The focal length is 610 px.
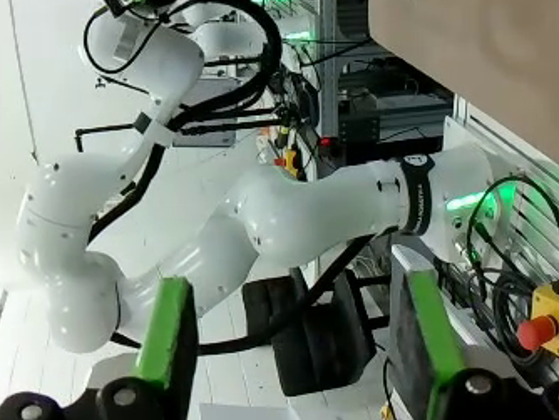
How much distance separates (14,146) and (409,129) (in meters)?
3.086

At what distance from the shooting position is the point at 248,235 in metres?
0.841

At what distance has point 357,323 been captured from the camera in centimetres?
263.8

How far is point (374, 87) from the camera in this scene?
2.390 meters

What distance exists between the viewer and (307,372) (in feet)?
9.220

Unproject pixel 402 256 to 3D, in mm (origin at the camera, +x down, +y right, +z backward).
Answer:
(95, 243, -1182)

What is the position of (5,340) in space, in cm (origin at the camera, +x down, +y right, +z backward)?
(78.4, -157.3, -322.1)

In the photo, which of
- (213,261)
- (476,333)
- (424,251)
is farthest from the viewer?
(424,251)

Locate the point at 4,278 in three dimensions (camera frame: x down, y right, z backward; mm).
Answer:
(481, -1801, -3694)

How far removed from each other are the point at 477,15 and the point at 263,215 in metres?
0.381

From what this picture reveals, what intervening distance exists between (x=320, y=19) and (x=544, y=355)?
1341mm

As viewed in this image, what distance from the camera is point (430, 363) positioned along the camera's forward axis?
0.110m

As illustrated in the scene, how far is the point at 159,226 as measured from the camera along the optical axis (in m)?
4.144

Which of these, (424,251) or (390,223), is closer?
(390,223)

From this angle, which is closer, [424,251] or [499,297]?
[499,297]

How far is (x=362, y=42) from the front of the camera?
192.6cm

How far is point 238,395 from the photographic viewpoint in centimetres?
301.3

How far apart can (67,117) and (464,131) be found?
12.055 ft

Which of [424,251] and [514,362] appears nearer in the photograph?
[514,362]

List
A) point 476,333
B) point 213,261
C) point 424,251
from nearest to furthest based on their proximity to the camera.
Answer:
1. point 213,261
2. point 476,333
3. point 424,251

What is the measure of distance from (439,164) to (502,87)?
29.4 cm

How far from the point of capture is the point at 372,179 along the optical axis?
88.6cm

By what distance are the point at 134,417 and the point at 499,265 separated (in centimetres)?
87.8
